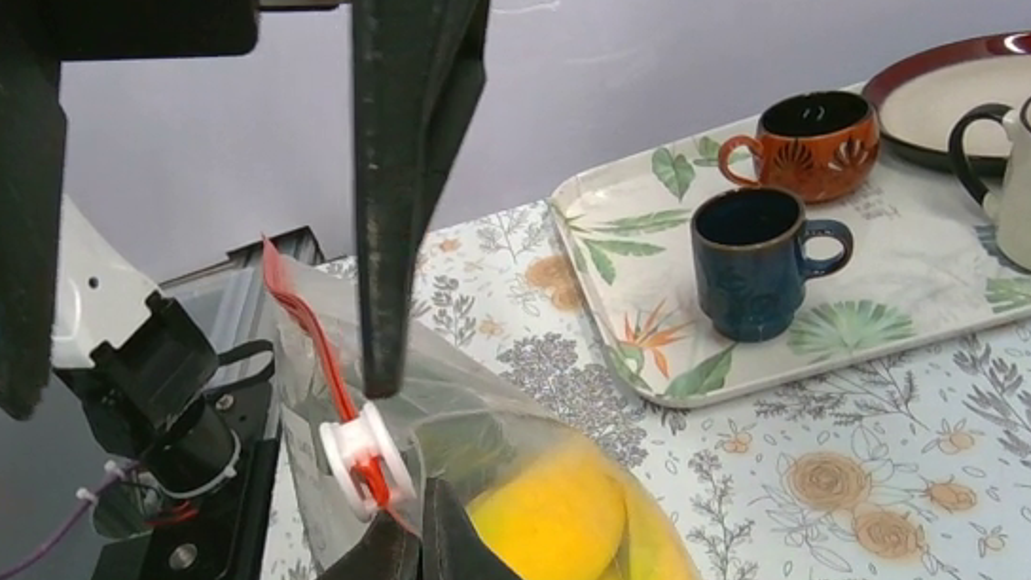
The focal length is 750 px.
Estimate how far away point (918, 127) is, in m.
0.564
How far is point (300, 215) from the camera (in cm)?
76.6
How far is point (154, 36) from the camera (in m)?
0.144
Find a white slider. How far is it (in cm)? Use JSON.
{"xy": [351, 453], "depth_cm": 13.5}
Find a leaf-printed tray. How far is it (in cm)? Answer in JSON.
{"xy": [933, 258], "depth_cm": 47.6}
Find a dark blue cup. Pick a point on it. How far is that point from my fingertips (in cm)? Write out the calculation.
Where the fingertips would meet: pixel (423, 496), depth ≈ 14.9 cm
Dark blue cup: pixel (757, 258), depth ≈ 42.0 cm
Ahead = object depth - fingertip depth = 42.0 - 14.9 = 27.1 cm
Right of the fingertips ≈ 18.6 cm
Down from the fingertips ≈ -10.0 cm
Total distance = sqrt(ahead^2 + right^2 + down^2) = sqrt(27.1^2 + 18.6^2 + (-10.0)^2) = 34.4 cm
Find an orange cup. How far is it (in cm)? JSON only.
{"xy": [808, 143], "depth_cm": 50.8}
